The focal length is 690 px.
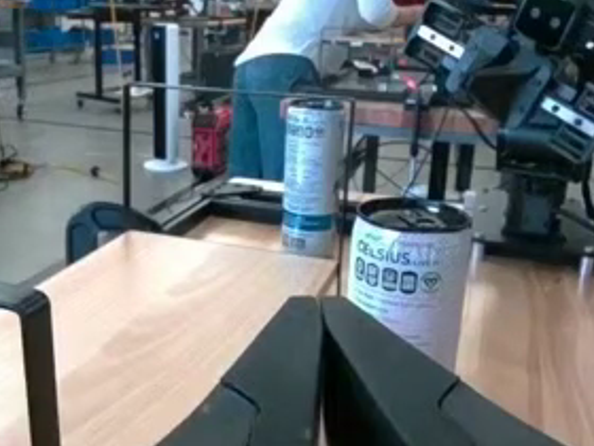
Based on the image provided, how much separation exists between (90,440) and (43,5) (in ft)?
14.929

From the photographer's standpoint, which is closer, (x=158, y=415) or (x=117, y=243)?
(x=158, y=415)

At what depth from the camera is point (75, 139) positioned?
4691 millimetres

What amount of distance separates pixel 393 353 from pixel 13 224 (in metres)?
3.504

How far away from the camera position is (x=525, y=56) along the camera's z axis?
1.855 ft

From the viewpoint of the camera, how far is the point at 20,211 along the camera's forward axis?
11.399 feet

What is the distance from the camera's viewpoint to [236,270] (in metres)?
0.545

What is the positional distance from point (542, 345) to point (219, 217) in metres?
0.404

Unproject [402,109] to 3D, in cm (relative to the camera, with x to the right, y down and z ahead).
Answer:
(27.7, -30.4, 185.3)

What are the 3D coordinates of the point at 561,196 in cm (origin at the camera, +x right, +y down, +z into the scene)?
(27.3, -2.8, 72.9)

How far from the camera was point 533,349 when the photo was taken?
548 mm

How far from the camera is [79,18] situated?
446.0cm

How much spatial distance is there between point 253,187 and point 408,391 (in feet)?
2.680

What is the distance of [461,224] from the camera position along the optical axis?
329 millimetres

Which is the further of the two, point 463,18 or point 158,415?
point 463,18

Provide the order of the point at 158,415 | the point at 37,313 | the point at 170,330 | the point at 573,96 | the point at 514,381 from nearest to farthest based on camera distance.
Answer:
the point at 37,313
the point at 158,415
the point at 170,330
the point at 514,381
the point at 573,96

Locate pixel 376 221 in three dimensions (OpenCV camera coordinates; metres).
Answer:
(0.037, -0.001, 0.327)

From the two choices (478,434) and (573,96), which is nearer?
(478,434)

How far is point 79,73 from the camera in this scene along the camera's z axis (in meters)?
5.061

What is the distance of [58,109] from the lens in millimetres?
5020

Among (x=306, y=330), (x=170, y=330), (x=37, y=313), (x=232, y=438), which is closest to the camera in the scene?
(x=232, y=438)

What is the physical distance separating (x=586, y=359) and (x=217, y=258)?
299 mm

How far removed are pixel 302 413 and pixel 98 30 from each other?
188.04 inches
